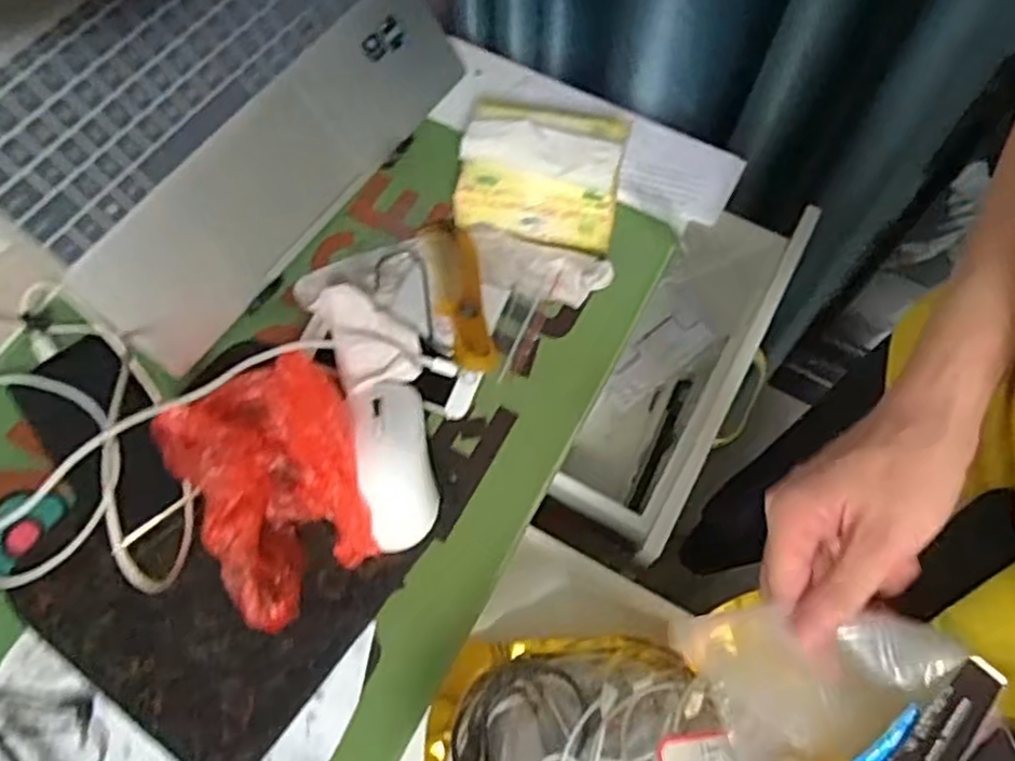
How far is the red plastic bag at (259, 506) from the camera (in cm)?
48.2
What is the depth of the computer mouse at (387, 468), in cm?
50.3
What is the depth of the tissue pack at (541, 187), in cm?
57.9
